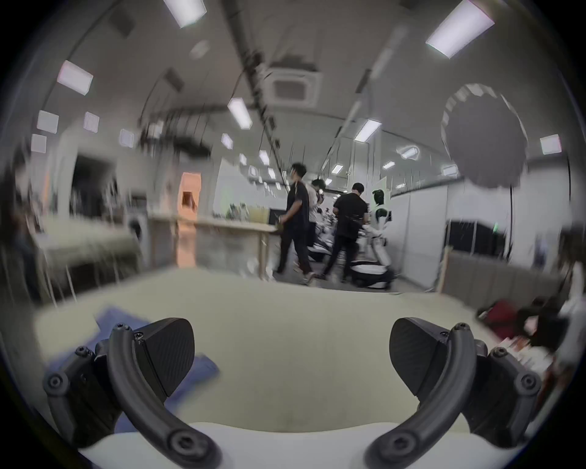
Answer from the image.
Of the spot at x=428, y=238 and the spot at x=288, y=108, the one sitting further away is the spot at x=288, y=108.
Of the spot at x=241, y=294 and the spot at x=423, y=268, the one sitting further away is the spot at x=423, y=268.
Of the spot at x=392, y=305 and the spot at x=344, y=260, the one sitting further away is the spot at x=344, y=260.
